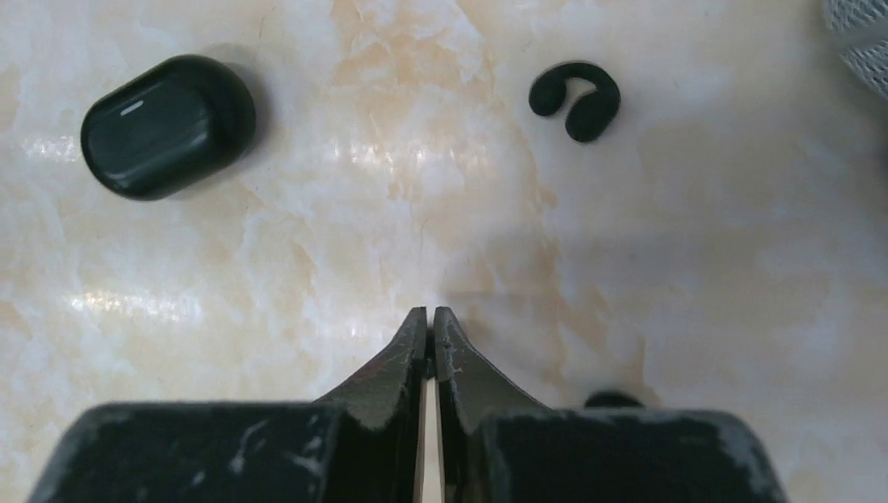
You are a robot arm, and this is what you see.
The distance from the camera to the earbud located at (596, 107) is 13cm.
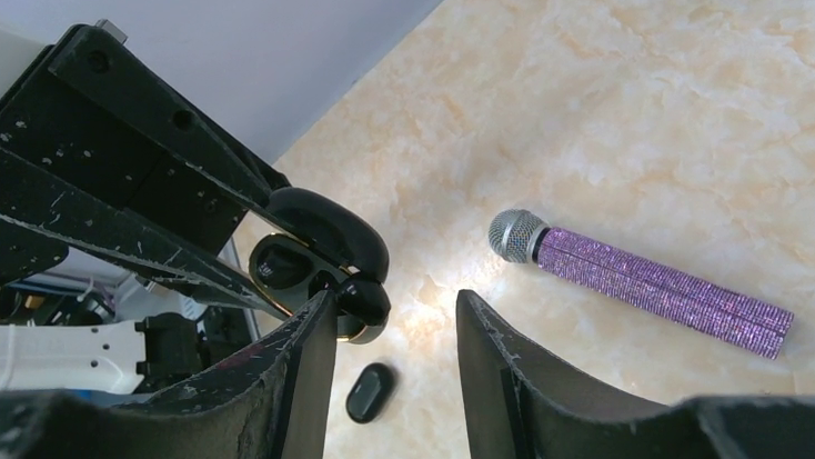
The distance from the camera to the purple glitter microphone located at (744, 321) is 33cm.
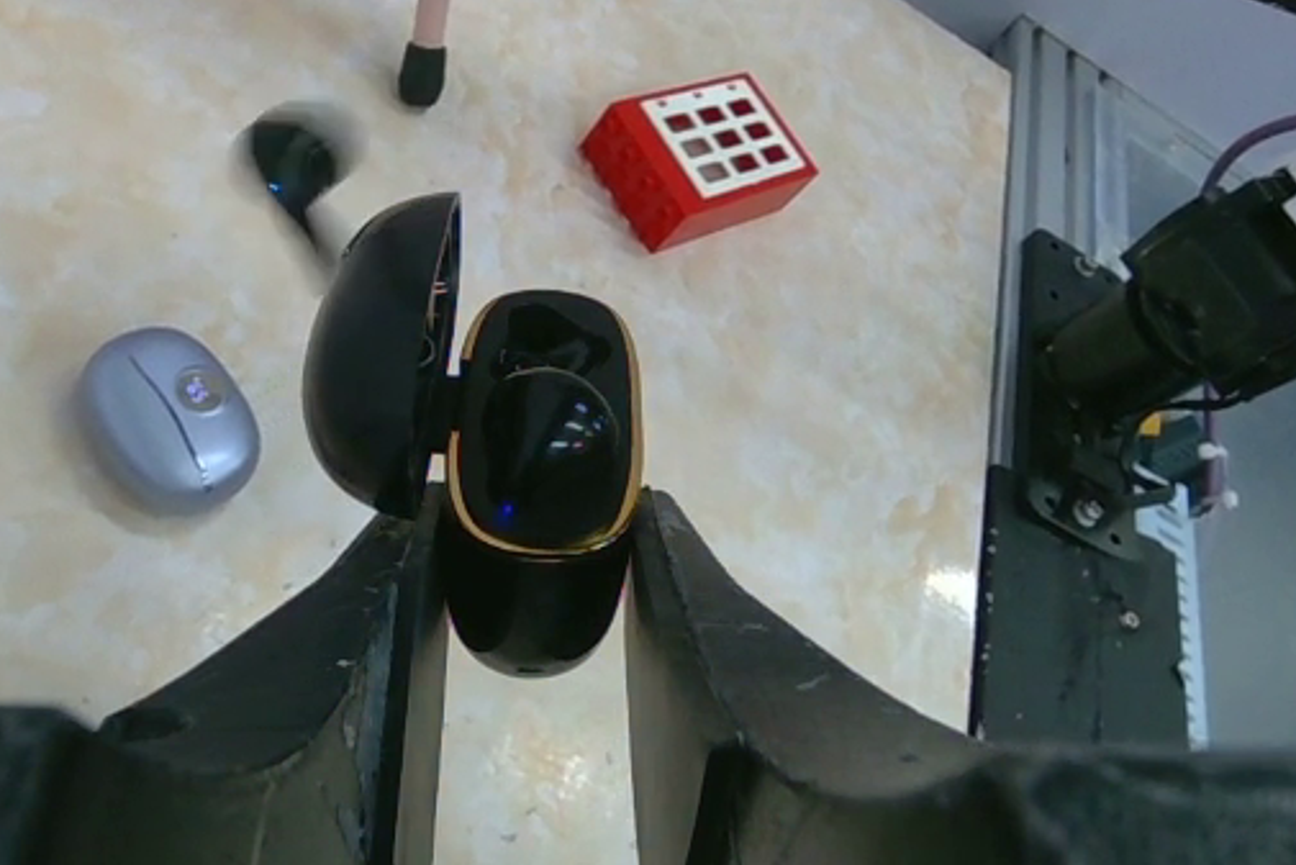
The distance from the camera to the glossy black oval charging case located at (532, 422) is 12cm.
